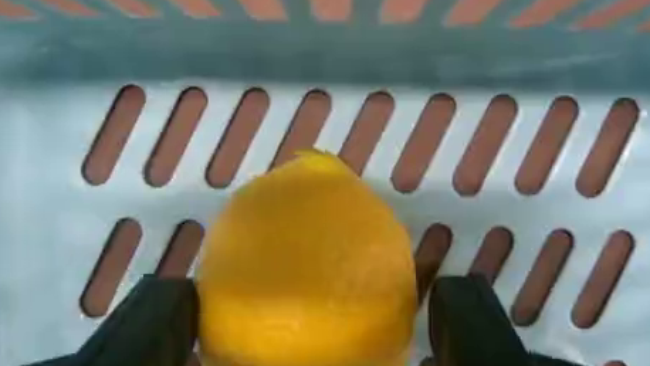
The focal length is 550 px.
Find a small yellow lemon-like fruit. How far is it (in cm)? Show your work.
Location: (308, 292)
Opposite edges: (200, 300), (416, 300)
Span in the image = 416 − 200 = 216 px
True span ≈ 5.6 cm
Depth = focal length × true span / span in the image = 550 × 5.6 / 216 = 14.3 cm
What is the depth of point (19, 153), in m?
0.190
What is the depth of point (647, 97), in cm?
19.4
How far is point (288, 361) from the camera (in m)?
0.129
